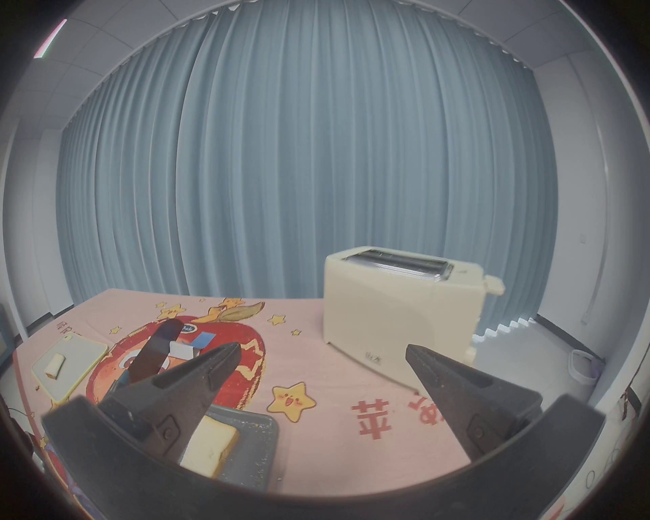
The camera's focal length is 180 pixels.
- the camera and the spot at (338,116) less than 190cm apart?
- yes
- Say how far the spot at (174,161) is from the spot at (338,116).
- 98.7cm
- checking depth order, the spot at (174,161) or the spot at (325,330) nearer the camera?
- the spot at (325,330)
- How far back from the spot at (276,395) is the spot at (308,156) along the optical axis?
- 62.4cm
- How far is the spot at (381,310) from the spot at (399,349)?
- 5.7cm
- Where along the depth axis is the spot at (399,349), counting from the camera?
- 19.8cm
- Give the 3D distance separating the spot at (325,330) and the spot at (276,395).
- 13.4cm
